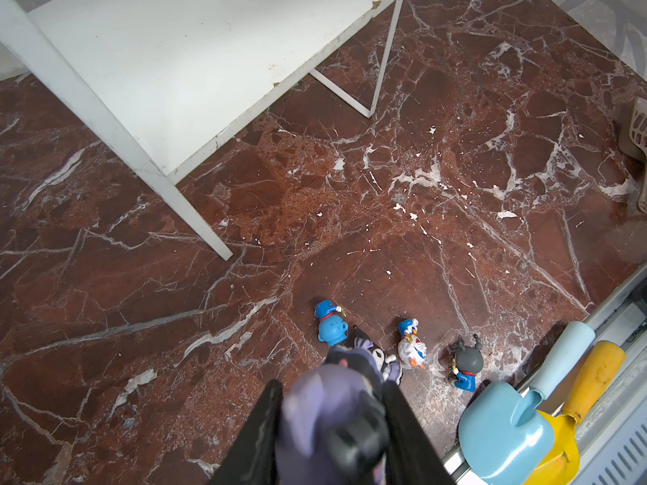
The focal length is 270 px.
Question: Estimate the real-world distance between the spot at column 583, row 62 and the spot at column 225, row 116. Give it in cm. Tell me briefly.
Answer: The distance is about 63.9 centimetres.

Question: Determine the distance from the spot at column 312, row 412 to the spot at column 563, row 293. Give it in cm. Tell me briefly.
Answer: 41.2 centimetres

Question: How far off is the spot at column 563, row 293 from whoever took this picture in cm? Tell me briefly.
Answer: 33.9 centimetres.

